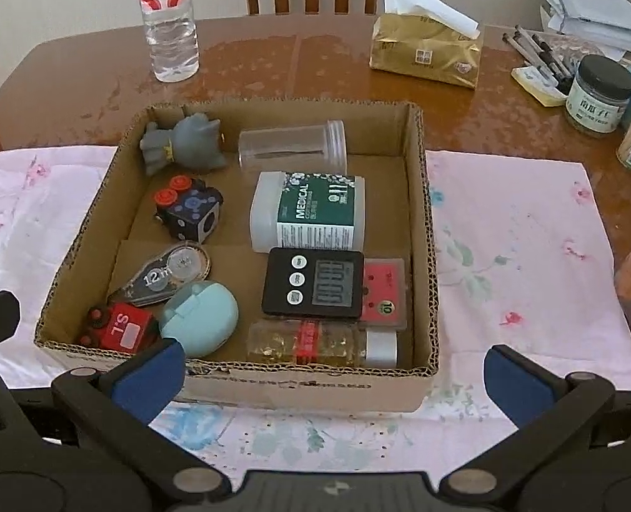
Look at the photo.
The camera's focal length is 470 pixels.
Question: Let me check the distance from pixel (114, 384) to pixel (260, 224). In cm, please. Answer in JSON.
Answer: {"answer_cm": 23.7}

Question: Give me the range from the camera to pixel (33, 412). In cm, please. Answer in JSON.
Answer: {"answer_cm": 7.9}

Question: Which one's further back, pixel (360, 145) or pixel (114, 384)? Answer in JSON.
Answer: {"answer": "pixel (360, 145)"}

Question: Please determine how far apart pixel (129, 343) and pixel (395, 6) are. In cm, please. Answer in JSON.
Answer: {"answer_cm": 45.8}

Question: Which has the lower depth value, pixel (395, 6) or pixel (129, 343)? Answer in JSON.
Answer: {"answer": "pixel (129, 343)"}

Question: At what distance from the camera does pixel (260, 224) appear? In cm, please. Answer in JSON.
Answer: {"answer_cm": 32.7}

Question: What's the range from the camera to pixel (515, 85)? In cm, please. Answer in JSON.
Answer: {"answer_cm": 51.4}

